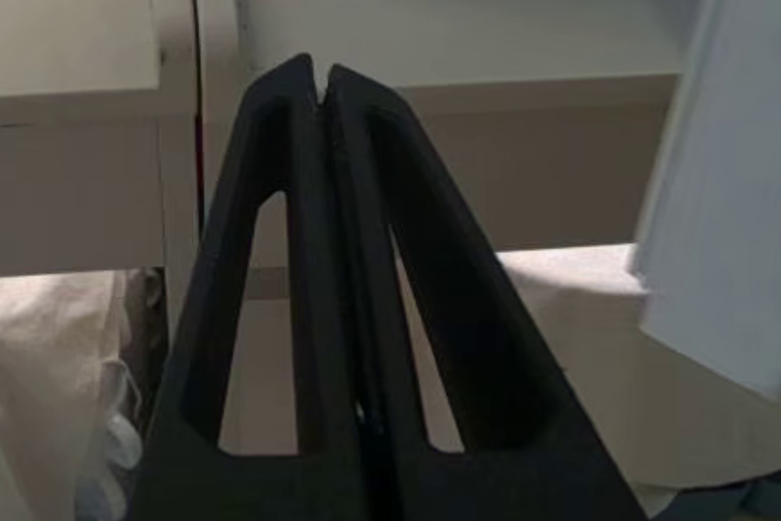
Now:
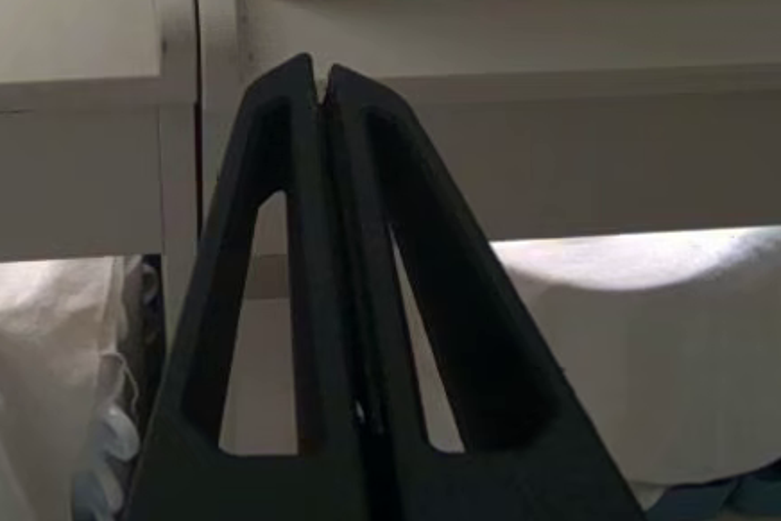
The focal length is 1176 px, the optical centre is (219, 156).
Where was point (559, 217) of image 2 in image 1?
[569, 226]
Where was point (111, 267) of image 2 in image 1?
[113, 275]
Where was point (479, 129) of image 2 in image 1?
[488, 138]
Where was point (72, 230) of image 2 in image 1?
[71, 245]
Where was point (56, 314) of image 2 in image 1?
[57, 321]
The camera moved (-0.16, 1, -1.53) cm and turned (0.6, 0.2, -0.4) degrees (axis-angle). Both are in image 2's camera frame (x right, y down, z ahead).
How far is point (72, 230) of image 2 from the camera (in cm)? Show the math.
In image 1: (71, 245)
Lens distortion: small
Corrected for the turn = (71, 245) rotated by (-0.6, -0.2, 0.4) degrees = (66, 256)
Shift in y = 256 - 230 = 26 px
Pixels from centre = 256 - 156 = 100 px
Depth = (focal length × move down - pixels from centre × move ahead) / shift = (1176 × 1 - 100 × (-1.53)) / 26 = (1176 - (-153)) / 26 = 1329 / 26 = 51.1 cm
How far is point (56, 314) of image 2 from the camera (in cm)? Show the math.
In image 1: (57, 321)
Lens distortion: small
Corrected for the turn = (57, 321) rotated by (-0.6, -0.2, 0.4) degrees = (51, 333)
Shift in y = 333 - 314 = 19 px
Pixels from centre = 333 - 156 = 177 px
Depth = (focal length × move down - pixels from centre × move ahead) / shift = (1176 × 1 - 177 × (-1.53)) / 19 = (1176 - (-270.81)) / 19 = 1446.81 / 19 = 76.1 cm
